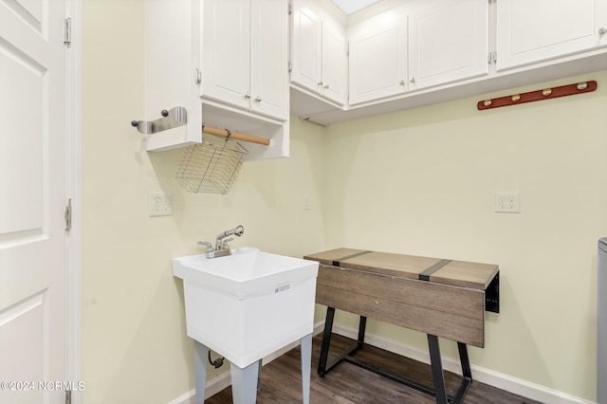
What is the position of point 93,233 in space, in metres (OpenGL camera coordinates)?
(-0.93, -0.14, -1.30)

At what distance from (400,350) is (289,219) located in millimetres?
1351

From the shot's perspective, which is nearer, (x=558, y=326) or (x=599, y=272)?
(x=599, y=272)

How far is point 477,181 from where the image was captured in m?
2.01

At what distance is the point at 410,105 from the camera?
2.22 meters

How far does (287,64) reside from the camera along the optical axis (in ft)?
5.72

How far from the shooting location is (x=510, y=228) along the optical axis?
1.89 m

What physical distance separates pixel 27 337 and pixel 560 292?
2540 mm

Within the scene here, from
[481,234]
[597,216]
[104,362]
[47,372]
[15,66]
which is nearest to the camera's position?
[15,66]

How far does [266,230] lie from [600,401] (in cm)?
200

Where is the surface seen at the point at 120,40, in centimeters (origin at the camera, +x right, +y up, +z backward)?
(-87, 77, -140)

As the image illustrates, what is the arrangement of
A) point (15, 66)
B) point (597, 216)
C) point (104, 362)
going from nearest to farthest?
1. point (15, 66)
2. point (104, 362)
3. point (597, 216)

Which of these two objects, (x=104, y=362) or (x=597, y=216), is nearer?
(x=104, y=362)

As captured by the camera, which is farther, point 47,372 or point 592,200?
point 592,200

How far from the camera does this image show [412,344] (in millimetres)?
2271

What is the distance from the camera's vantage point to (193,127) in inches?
49.8

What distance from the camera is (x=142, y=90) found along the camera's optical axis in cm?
149

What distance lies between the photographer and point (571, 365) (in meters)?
1.70

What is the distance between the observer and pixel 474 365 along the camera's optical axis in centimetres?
200

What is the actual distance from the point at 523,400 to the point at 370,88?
2.23 meters

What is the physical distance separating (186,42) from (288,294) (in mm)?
1219

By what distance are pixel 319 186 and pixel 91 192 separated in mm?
1793

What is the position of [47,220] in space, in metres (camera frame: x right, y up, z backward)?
(-0.94, -0.07, -1.08)
